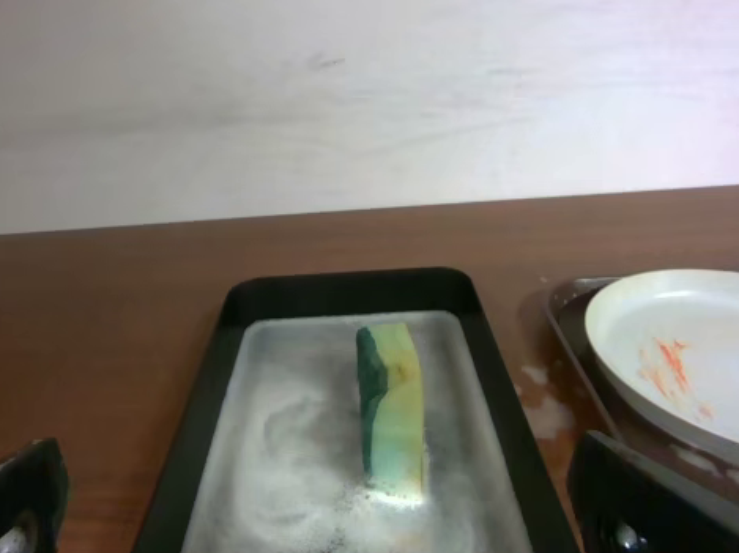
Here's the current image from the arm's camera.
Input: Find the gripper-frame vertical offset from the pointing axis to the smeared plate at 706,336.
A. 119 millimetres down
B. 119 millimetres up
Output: A
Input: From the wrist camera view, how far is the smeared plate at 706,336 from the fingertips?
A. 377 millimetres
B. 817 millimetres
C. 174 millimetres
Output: A
